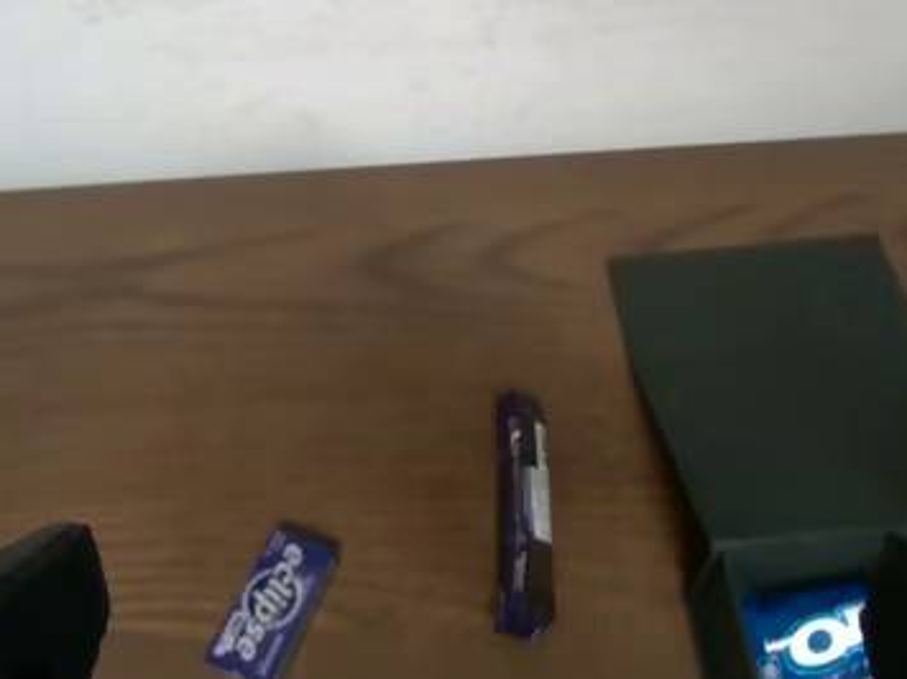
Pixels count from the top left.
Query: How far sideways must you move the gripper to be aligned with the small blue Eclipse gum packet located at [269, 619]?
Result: About 4.2 inches to the left.
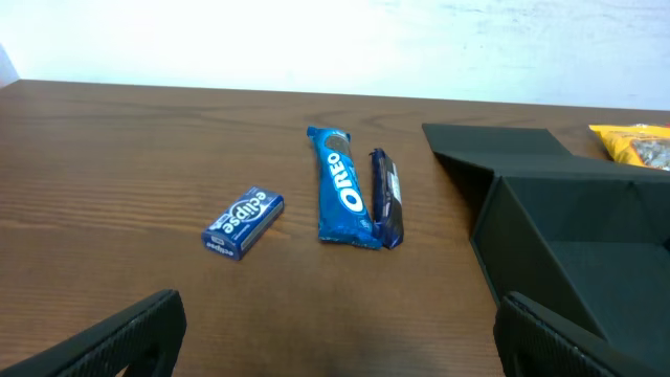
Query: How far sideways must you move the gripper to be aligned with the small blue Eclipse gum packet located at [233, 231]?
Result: About 3.5 inches to the left.
